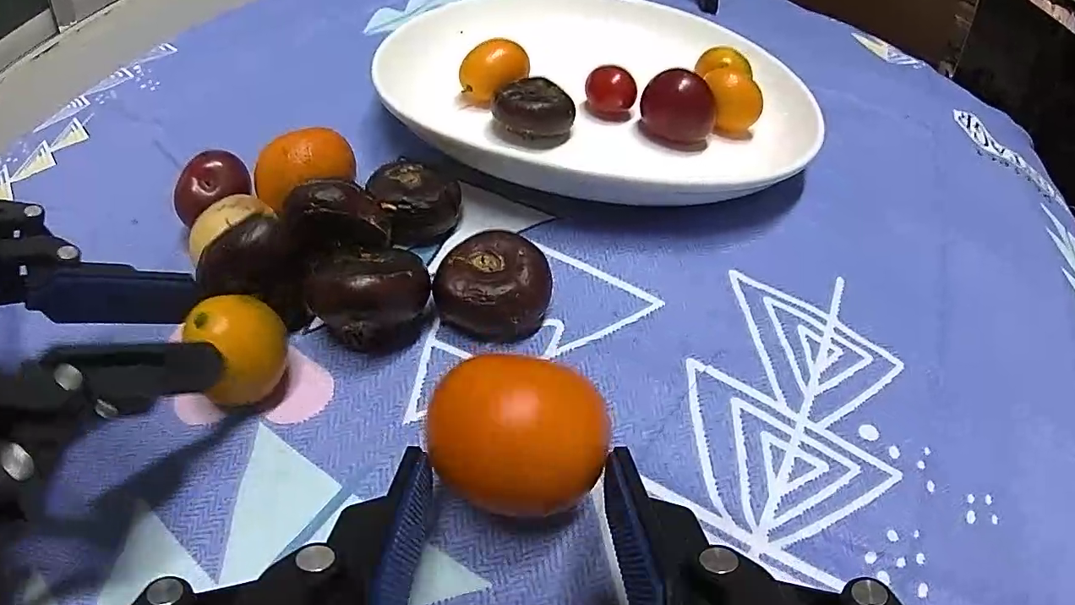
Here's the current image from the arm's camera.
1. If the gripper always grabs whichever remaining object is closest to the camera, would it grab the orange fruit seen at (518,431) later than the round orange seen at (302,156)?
no
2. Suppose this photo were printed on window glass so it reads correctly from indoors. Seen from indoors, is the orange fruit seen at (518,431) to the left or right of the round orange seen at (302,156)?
right
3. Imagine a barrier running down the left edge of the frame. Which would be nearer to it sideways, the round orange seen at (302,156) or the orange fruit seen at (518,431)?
the round orange
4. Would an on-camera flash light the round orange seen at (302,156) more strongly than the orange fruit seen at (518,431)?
no
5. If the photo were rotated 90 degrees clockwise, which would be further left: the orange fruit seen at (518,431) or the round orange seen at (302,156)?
the orange fruit
